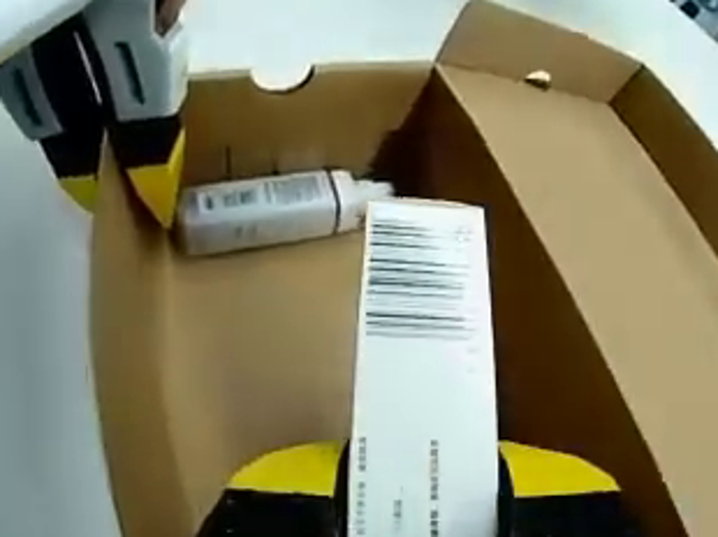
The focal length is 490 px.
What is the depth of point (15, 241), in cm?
21.1
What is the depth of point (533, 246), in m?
0.184
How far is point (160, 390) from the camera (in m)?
0.186
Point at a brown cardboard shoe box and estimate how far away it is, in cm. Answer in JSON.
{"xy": [668, 350], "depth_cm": 17.0}
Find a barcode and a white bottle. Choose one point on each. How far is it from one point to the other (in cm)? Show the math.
Barcode: at (420, 262), depth ≈ 10.2 cm
White bottle: at (239, 216), depth ≈ 22.5 cm
Offset in the image plane ≈ 8.3 cm
Depth offset = 22.5 - 10.2 = 12.3 cm
Distance = sqrt(offset in the image plane^2 + depth offset^2) = sqrt(8.3^2 + 12.3^2) = 14.8 cm
